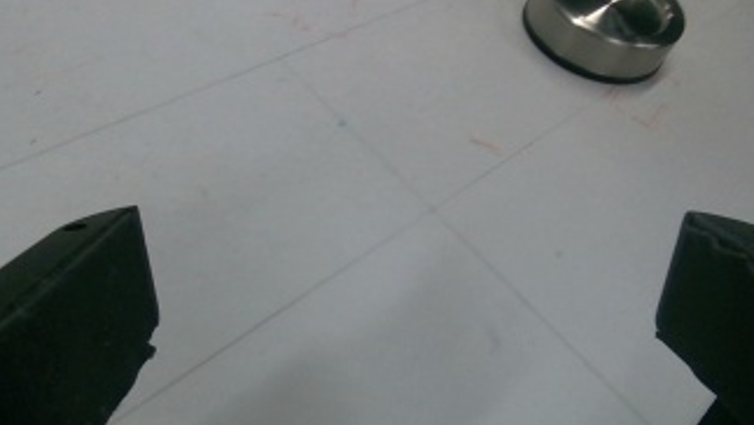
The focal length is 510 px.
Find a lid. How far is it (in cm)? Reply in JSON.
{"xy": [603, 29], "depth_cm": 22.6}
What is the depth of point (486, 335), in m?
0.162
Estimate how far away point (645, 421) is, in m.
0.157
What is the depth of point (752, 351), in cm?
7.0
